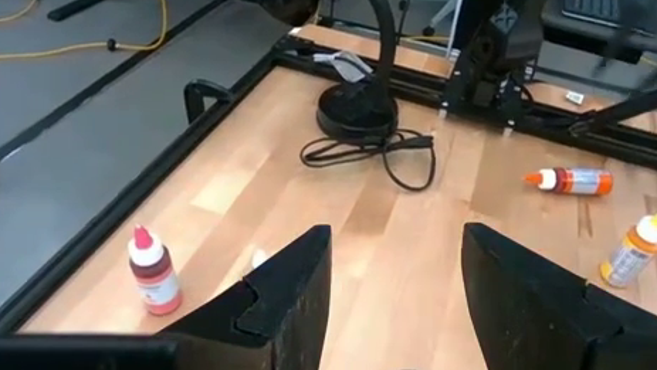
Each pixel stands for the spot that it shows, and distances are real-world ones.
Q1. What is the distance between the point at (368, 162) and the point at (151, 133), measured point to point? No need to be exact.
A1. Looks like 1.52 metres.

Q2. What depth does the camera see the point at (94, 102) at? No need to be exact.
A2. I'd estimate 2.07 metres.

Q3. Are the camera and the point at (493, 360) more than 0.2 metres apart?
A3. No

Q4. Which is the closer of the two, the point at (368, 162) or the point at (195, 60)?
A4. The nearer one is the point at (368, 162).

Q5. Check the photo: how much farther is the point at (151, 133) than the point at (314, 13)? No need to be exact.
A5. I'd say 1.32 metres.

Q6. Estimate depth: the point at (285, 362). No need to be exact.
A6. Approximately 0.08 metres.

